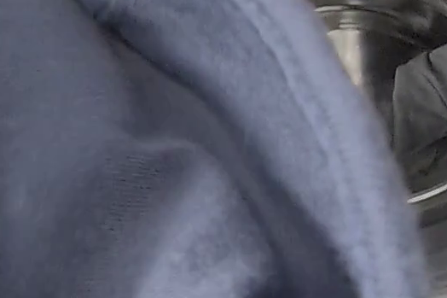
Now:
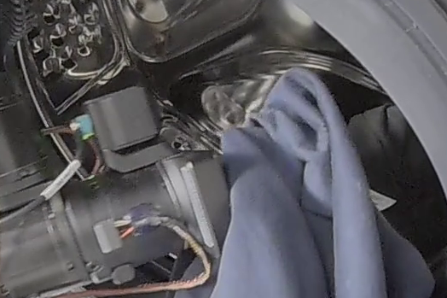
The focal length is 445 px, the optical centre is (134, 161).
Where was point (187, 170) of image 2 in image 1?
moved
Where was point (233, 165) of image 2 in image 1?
moved
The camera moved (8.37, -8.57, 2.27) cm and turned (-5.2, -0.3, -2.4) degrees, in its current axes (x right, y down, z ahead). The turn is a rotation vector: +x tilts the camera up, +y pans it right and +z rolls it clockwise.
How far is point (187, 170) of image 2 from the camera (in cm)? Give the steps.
Match in image 1: it moved, so can't triangulate
Depth ≈ 21.7 cm
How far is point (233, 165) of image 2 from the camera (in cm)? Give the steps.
Match in image 1: it moved, so can't triangulate
Depth ≈ 22.2 cm
